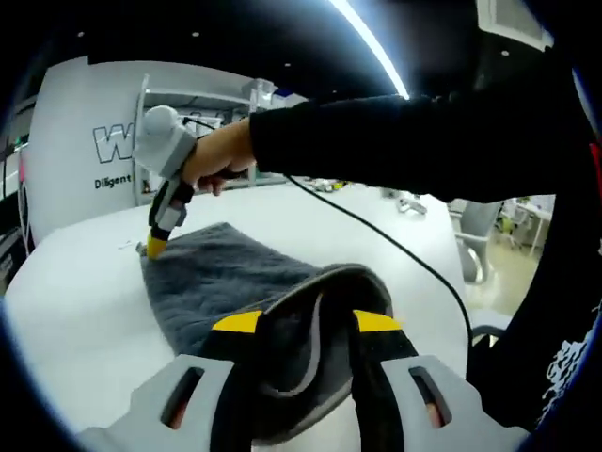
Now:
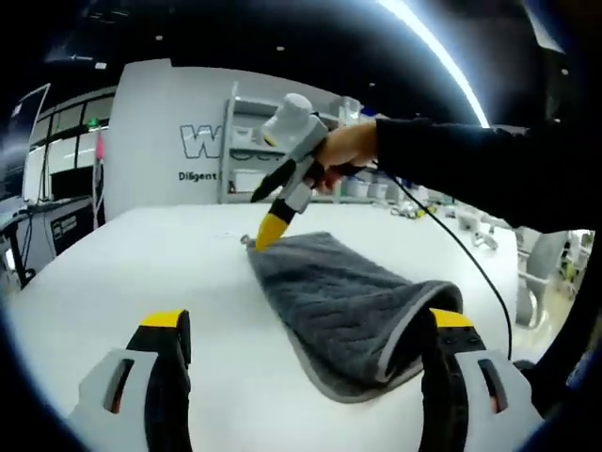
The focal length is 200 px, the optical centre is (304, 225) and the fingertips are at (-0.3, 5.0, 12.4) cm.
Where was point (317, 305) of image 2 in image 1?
[196, 325]
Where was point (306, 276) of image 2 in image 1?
[190, 284]
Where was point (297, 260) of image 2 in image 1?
[184, 263]
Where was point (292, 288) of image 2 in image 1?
[172, 303]
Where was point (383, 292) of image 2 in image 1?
[279, 294]
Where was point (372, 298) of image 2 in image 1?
[260, 306]
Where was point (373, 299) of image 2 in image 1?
[262, 307]
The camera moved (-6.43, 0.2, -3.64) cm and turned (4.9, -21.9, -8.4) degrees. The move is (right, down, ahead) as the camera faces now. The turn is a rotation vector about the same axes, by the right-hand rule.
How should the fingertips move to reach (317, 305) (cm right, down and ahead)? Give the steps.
Match in image 1: (196, 325)
Lens distortion: too large to triangulate
Depth ≈ 18.8 cm
Right of the camera ≈ 1.3 cm
Down from the camera ≈ 8.0 cm
Offset = (right, down, depth) − fingertips = (1.3, 8.0, 18.8) − (-0.3, 5.0, 12.4) = (1.6, 3.0, 6.4) cm
If I closed now, would that point be between the fingertips? no
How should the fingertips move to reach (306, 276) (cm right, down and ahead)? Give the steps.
Match in image 1: (190, 284)
Lens distortion: too large to triangulate
Depth ≈ 26.7 cm
Right of the camera = (x − centre x) × depth ÷ focal length = (306 − 304) × 26.7 ÷ 200 = 0.3 cm
Down from the camera = (y − centre y) × depth ÷ focal length = (276 − 225) × 26.7 ÷ 200 = 6.8 cm
Offset = (right, down, depth) − fingertips = (0.3, 6.8, 26.7) − (-0.3, 5.0, 12.4) = (0.6, 1.8, 14.3) cm
If I closed now, would that point be between the fingertips? no
